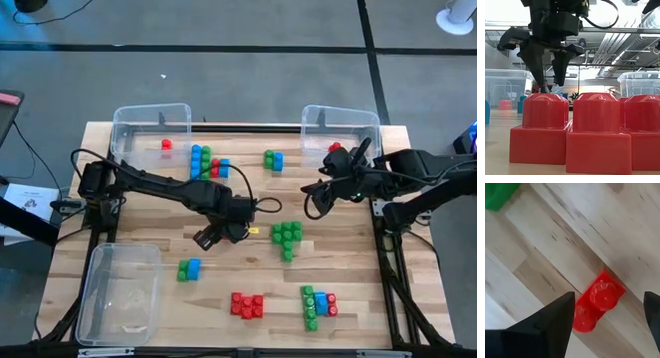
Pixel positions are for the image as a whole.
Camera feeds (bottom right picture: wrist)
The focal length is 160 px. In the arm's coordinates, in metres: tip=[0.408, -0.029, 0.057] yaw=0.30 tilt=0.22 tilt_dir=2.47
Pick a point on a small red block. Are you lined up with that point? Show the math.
Small red block: pixel (597, 301)
Spot straight below the gripper: (612, 286)
Error right in the picture ≈ -0.013 m
Error up in the picture ≈ -0.013 m
Picture right, in the arm's axes = (cos(yaw), sin(yaw)) = (cos(0.30), sin(0.30)) = (0.955, 0.296)
Picture up, in the arm's axes = (-sin(yaw), cos(yaw)) = (-0.296, 0.955)
Move = error right × picture right + error up × picture up = -0.013 × (0.955, 0.296) + (-0.013) × (-0.296, 0.955) = (-0.009, -0.016) m
New position = tip + move = (0.408, -0.029) + (-0.009, -0.016) = (0.399, -0.045) m
Distance to move = √((-0.009)² + (-0.016)²) = 0.018 m
Lined up (within 0.02 m)? 0.018 < 0.02, so yes
